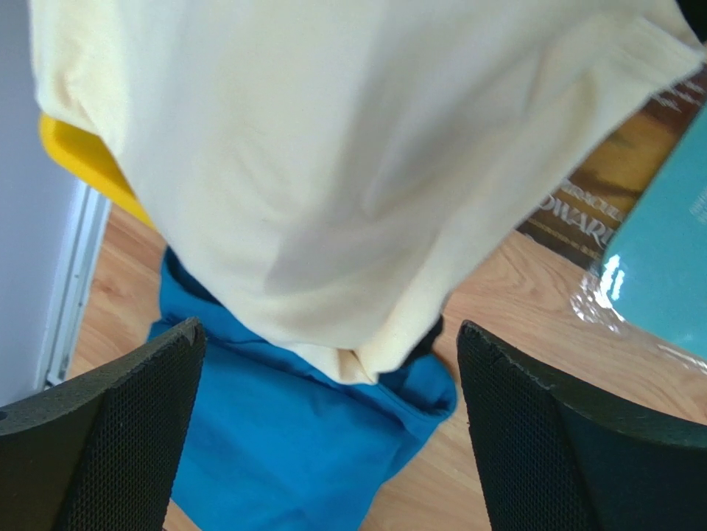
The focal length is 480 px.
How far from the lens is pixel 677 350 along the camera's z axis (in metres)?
0.27

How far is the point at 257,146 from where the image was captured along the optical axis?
166 mm

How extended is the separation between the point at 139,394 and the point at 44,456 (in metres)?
0.03

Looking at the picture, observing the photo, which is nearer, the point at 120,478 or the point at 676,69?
the point at 120,478

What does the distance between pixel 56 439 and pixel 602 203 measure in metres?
0.25

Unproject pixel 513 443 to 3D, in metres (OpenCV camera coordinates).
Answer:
(0.034, 0.038, 0.104)

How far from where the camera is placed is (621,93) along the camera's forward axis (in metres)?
0.15

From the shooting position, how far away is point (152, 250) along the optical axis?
1.174 feet

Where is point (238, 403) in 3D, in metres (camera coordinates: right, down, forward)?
(-0.080, 0.095, 0.325)

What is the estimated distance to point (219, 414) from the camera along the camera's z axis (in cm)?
33.2

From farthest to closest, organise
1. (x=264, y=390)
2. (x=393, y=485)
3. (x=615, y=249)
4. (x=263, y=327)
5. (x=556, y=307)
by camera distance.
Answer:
1. (x=393, y=485)
2. (x=264, y=390)
3. (x=556, y=307)
4. (x=615, y=249)
5. (x=263, y=327)

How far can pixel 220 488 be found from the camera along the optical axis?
1.152 feet

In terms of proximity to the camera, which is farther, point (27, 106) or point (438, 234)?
point (27, 106)

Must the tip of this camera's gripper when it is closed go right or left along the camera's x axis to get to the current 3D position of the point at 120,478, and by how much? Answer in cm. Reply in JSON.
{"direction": "left", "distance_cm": 3.7}

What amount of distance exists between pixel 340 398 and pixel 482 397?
211 millimetres

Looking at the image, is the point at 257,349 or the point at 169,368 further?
the point at 257,349

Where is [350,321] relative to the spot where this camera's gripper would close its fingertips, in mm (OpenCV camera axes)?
(6, 2, 42)

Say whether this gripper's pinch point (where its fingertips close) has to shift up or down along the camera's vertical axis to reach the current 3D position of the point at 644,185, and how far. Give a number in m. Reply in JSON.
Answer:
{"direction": "up", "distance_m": 0.059}

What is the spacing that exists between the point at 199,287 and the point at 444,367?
0.18 metres

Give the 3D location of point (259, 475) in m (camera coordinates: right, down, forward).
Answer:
(-0.070, 0.156, 0.349)

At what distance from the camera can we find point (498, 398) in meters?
0.11

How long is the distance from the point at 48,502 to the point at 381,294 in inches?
5.37

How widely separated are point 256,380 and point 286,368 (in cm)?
2.3

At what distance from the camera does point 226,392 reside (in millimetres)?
324

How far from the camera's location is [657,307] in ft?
0.81

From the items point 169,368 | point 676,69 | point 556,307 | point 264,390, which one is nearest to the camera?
point 169,368

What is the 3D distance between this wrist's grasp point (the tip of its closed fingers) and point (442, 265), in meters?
0.06
